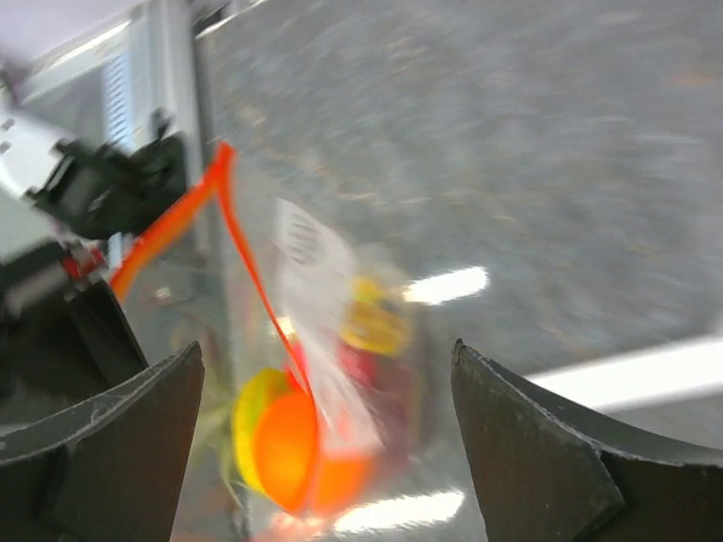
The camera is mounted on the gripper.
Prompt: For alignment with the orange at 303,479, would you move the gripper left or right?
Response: left

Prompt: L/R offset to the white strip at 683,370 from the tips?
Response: 24.2 centimeters to the right

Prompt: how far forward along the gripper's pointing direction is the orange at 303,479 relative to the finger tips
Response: roughly 1.8 centimeters

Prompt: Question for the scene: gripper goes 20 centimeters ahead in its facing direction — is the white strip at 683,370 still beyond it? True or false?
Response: false

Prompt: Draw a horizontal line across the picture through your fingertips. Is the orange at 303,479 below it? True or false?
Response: true

